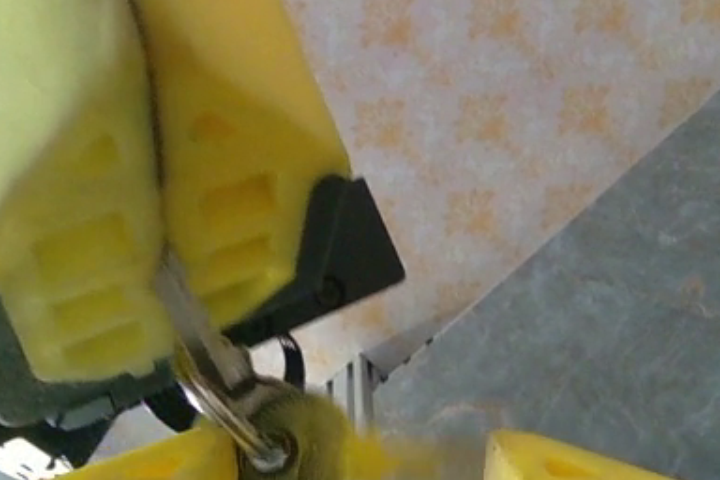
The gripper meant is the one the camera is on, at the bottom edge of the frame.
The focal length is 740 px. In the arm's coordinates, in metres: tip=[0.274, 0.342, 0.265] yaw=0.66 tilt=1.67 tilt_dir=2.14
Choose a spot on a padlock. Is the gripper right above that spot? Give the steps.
Padlock: at (280, 464)
Going straight down, the gripper lands at: (361, 464)
Gap right in the picture ~ -0.006 m
Gap up in the picture ~ -0.001 m
Picture right, in the arm's axes = (cos(yaw), sin(yaw)) = (cos(0.66), sin(0.66)) = (0.790, 0.613)
Picture up, in the arm's axes = (-sin(yaw), cos(yaw)) = (-0.613, 0.790)
Move = gap right * picture right + gap up * picture up = -0.006 * (0.790, 0.613) + (-0.001) * (-0.613, 0.790) = (-0.004, -0.004) m
Target = tip + move = (0.274, 0.342) + (-0.004, -0.004) = (0.270, 0.338) m
Distance to move = sqrt((-0.004)**2 + (-0.004)**2) = 0.006 m
Lined up (within 0.02 m)? 0.006 < 0.02, so yes
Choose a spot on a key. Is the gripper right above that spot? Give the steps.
Key: at (184, 332)
Going straight down, the gripper lands at: (361, 464)
Gap right in the picture ~ -0.006 m
Gap up in the picture ~ 0.006 m
Picture right, in the arm's axes = (cos(yaw), sin(yaw)) = (cos(0.66), sin(0.66)) = (0.790, 0.613)
Picture up, in the arm's axes = (-sin(yaw), cos(yaw)) = (-0.613, 0.790)
Move = gap right * picture right + gap up * picture up = -0.006 * (0.790, 0.613) + 0.006 * (-0.613, 0.790) = (-0.008, 0.001) m
Target = tip + move = (0.274, 0.342) + (-0.008, 0.001) = (0.266, 0.343) m
Distance to move = sqrt((-0.008)**2 + 0.001**2) = 0.008 m
Lined up (within 0.02 m)? 0.008 < 0.02, so yes
